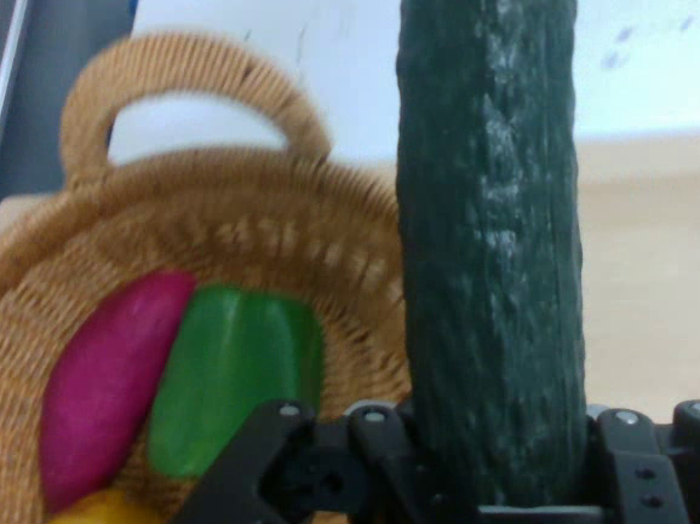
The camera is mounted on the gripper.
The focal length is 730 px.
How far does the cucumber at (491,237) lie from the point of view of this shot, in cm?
11.9

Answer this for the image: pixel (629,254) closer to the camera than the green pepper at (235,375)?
no

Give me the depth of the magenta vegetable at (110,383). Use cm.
31.1

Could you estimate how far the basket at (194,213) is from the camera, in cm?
32.4

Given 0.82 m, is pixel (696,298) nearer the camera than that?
yes

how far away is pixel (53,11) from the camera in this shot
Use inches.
20.9

